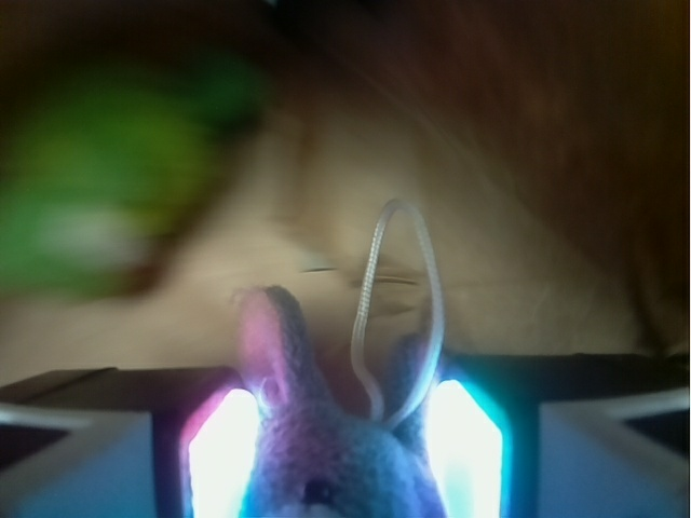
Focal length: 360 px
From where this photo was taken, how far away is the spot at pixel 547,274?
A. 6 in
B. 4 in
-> B. 4 in
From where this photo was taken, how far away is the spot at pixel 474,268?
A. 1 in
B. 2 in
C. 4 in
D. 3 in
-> C. 4 in
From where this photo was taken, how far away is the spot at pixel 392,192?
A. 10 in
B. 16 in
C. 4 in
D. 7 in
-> C. 4 in
